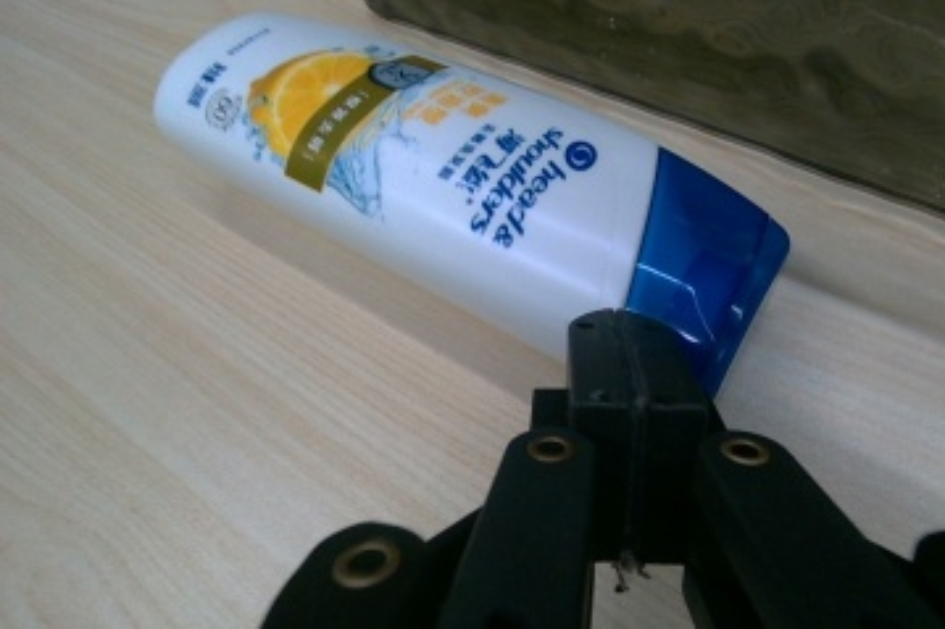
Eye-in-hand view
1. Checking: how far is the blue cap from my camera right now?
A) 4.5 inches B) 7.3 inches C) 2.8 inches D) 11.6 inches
A) 4.5 inches
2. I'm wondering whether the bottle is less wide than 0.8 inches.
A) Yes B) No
B) No
